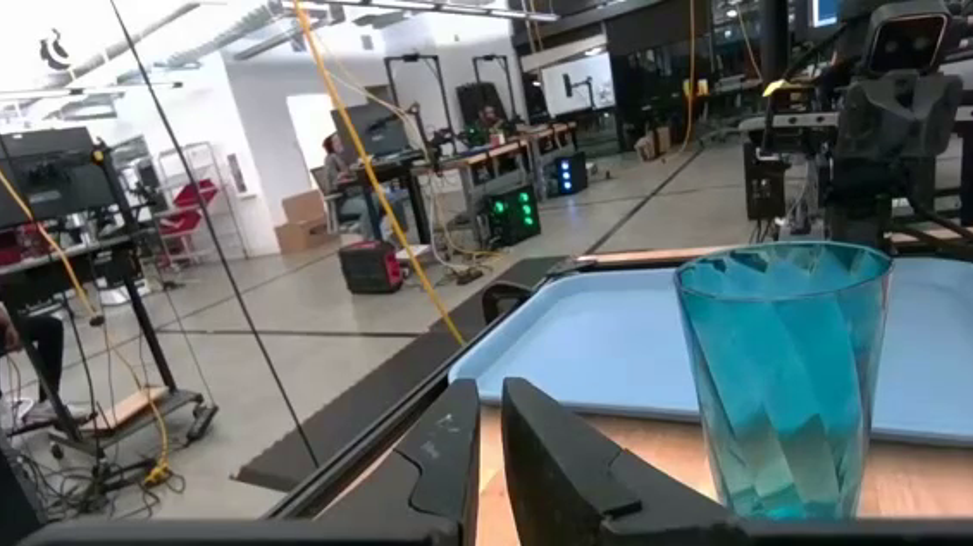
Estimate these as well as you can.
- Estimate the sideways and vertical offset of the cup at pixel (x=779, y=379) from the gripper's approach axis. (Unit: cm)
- It's 12.6 centimeters to the right and 4.5 centimeters down.
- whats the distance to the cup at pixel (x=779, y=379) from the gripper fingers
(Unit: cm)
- Around 17.0 centimeters to the cup at pixel (x=779, y=379).
